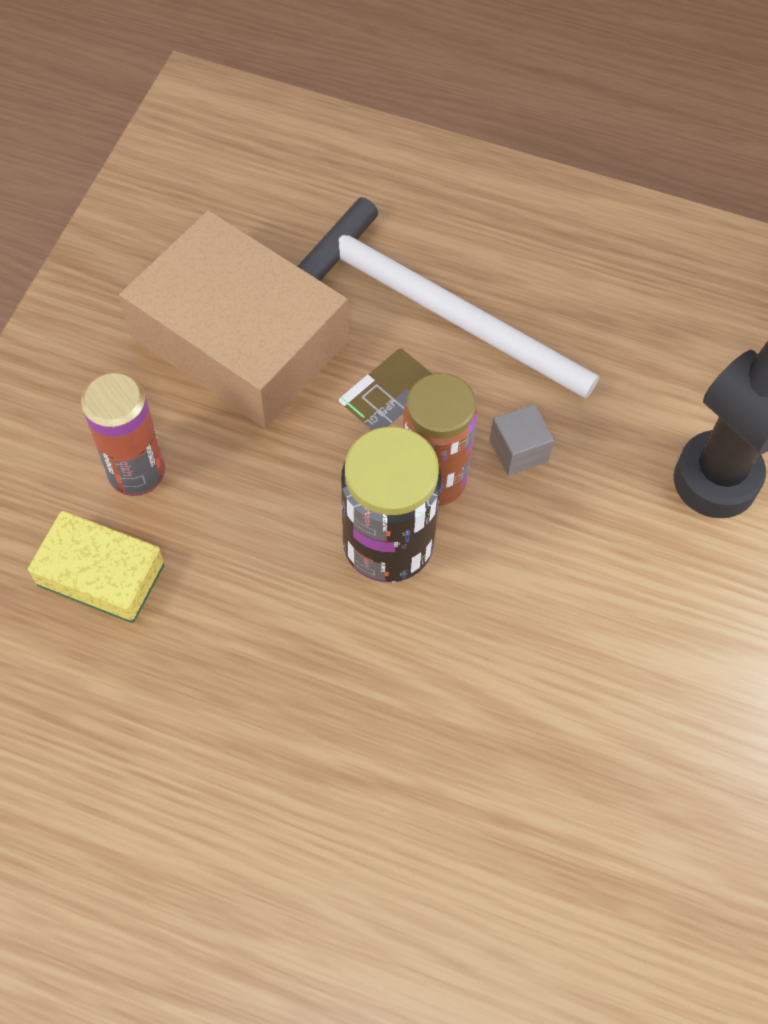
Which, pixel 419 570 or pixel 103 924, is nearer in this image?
pixel 103 924

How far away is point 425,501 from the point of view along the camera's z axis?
103.7cm

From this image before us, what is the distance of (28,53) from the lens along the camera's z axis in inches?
92.27

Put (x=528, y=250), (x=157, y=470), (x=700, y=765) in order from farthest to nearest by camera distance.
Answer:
(x=528, y=250)
(x=157, y=470)
(x=700, y=765)

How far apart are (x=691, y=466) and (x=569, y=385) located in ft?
0.466

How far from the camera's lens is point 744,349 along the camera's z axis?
1.269 metres

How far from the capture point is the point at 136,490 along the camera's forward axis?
46.09 inches

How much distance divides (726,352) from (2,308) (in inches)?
50.05

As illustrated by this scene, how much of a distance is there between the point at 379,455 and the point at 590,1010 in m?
0.460

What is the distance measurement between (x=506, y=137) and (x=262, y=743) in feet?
4.914

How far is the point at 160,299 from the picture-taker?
3.935 ft

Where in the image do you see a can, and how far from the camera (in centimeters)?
[124, 433], 108.2 centimeters

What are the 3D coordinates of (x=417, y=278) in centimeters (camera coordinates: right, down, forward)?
(3.3, -22.9, 127.0)

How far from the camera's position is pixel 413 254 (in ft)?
4.314

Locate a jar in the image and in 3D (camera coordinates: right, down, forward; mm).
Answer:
[444,426], at (50, -70, 1063)

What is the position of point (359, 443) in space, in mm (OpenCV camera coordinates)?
(-20, -55, 1046)

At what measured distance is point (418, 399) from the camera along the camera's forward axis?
1075 millimetres

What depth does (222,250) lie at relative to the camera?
122.6 cm

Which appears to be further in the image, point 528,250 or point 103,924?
point 528,250
